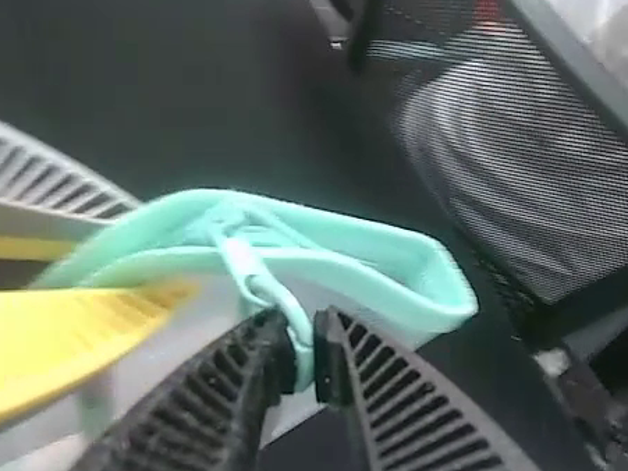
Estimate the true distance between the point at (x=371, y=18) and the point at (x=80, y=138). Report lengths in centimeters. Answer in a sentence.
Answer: Going straight from the point at (x=371, y=18) to the point at (x=80, y=138) covers 38.0cm.
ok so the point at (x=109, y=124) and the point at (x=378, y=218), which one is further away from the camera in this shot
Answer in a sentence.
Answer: Of the pair the point at (x=109, y=124) and the point at (x=378, y=218), the one farther out is the point at (x=378, y=218).
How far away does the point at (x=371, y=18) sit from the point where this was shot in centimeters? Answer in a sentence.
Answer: Along the camera's viewing axis, the point at (x=371, y=18) is 68.3cm out.
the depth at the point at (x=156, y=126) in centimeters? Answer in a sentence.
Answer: The point at (x=156, y=126) has a depth from the camera of 45.9cm.
